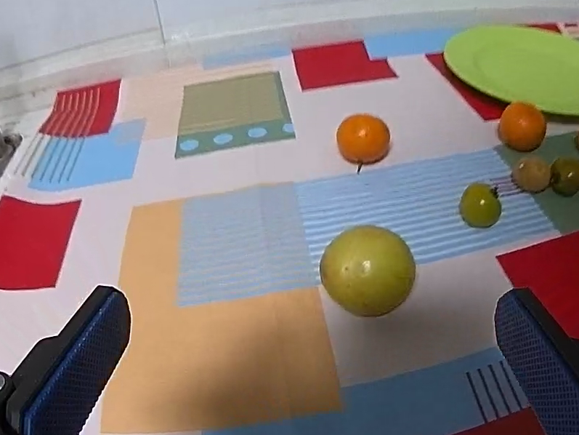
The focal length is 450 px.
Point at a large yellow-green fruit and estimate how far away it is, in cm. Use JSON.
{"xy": [367, 265], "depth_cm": 21.6}
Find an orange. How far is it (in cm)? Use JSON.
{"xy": [521, 124], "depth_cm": 33.1}
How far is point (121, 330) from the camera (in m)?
0.101
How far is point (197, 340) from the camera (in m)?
0.230
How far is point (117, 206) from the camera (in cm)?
32.8
